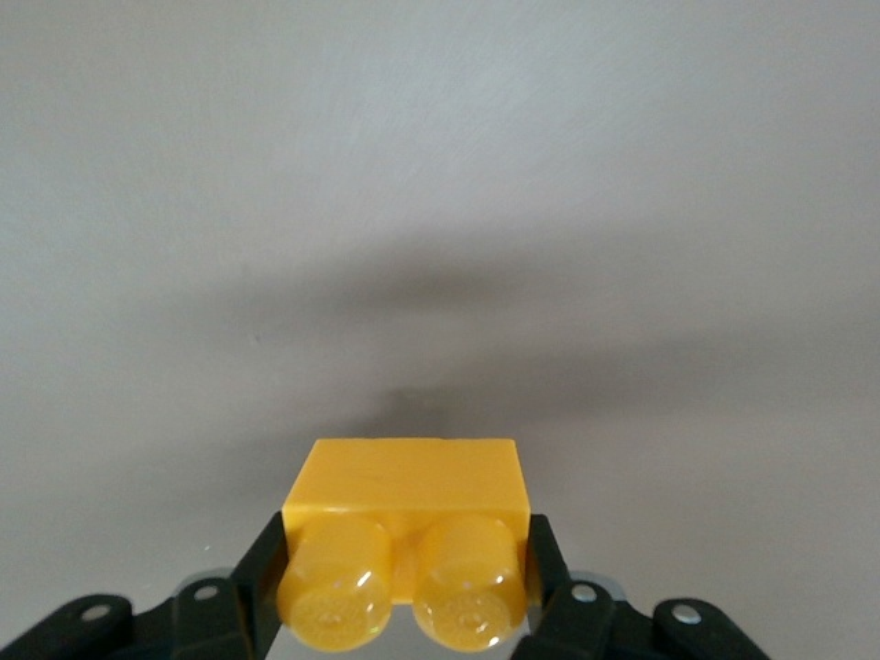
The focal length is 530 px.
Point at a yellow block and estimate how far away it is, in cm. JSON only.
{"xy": [417, 521], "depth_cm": 13.1}
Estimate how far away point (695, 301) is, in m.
0.236
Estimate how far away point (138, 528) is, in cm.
26.0
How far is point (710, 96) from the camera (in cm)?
21.4
